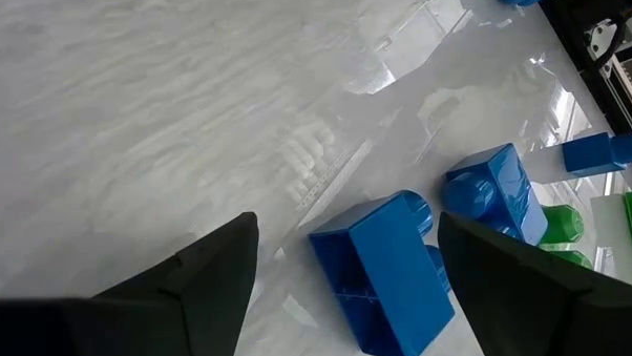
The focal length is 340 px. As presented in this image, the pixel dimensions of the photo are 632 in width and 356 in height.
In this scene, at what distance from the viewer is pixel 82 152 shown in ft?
0.39

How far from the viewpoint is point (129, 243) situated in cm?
12.1

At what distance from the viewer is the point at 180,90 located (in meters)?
0.14

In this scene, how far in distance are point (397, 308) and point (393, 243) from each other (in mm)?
27

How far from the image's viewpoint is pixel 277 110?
16.9 cm

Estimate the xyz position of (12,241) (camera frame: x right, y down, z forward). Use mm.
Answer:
(-94, 20, 104)

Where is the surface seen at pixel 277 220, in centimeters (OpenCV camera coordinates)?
(-1.8, 1.9, 15.6)

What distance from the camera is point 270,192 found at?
15.7 cm

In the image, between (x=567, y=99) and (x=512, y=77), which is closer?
(x=512, y=77)

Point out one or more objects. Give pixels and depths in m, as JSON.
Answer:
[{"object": "blue brick", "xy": [392, 271], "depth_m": 0.148}]

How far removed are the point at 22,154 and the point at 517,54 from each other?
397 millimetres

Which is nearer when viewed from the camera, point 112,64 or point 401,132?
point 112,64

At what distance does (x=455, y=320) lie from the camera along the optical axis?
8.12 inches

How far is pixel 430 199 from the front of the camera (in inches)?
8.60

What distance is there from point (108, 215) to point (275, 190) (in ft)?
0.22

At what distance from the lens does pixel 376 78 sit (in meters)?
0.22

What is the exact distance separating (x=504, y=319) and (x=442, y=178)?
163 millimetres

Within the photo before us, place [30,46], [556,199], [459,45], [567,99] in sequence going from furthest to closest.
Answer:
[567,99], [556,199], [459,45], [30,46]
